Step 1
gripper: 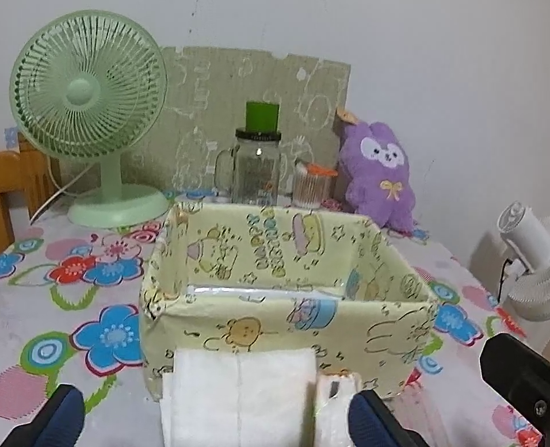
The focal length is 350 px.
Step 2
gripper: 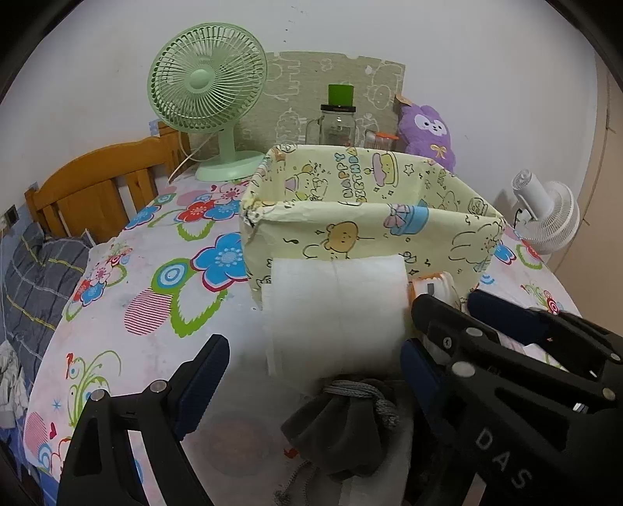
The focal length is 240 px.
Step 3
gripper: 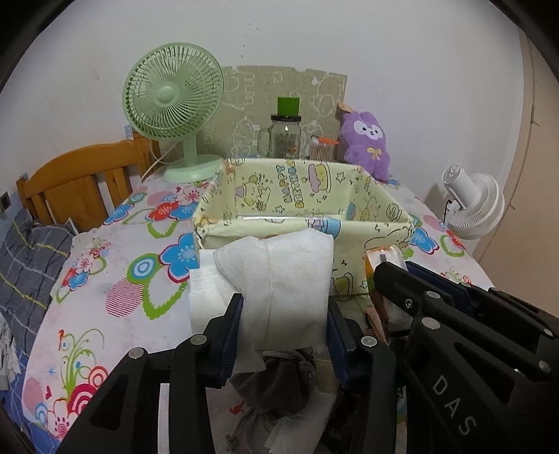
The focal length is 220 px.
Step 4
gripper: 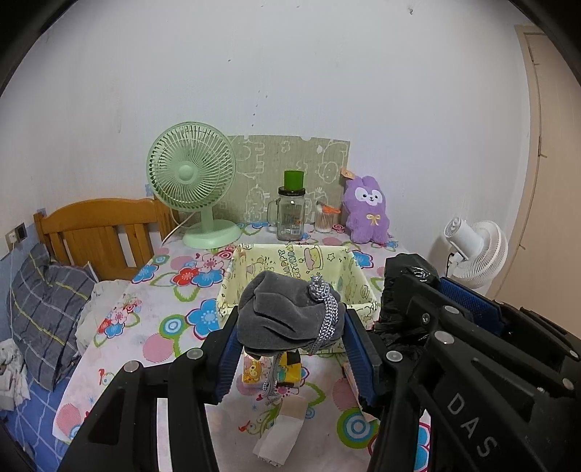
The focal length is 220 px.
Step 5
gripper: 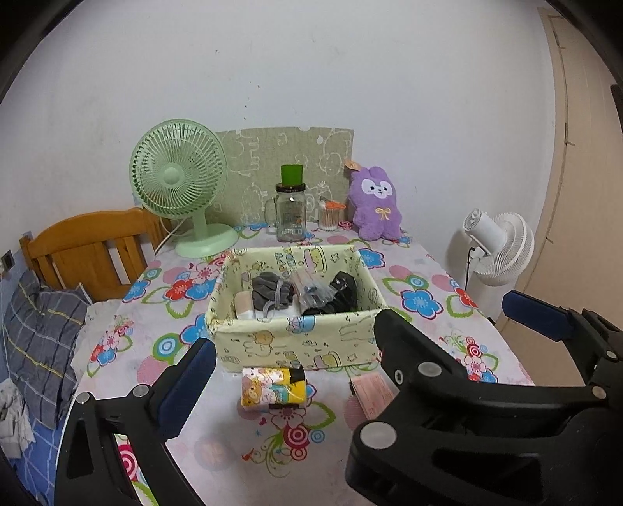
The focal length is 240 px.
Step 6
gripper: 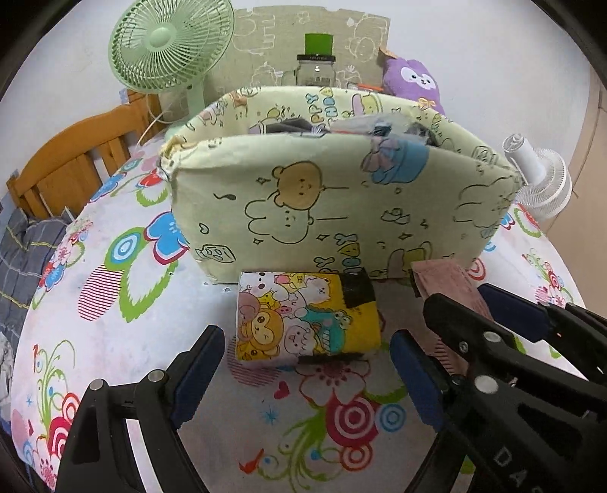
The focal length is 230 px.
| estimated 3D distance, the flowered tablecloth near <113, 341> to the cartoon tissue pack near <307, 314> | 5.6 in |
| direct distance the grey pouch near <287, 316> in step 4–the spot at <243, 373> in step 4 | 7.7 in |
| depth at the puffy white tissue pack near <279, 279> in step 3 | 3.9 in |
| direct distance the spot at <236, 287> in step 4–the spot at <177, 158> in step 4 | 12.2 in |
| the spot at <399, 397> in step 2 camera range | 4.2 in |
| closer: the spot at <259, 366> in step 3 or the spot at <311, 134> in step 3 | The spot at <259, 366> in step 3 |
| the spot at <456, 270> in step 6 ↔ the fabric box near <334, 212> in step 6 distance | 3.4 in |
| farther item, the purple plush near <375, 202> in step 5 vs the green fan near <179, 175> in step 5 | The purple plush |
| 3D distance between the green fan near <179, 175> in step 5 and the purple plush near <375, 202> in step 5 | 18.4 in |
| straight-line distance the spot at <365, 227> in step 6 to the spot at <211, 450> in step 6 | 5.6 in |
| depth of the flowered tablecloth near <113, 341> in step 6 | 4.6 in |
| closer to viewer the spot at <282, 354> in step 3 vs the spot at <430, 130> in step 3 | The spot at <282, 354> in step 3 |
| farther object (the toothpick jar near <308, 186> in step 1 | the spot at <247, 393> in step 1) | The toothpick jar near <308, 186> in step 1 |
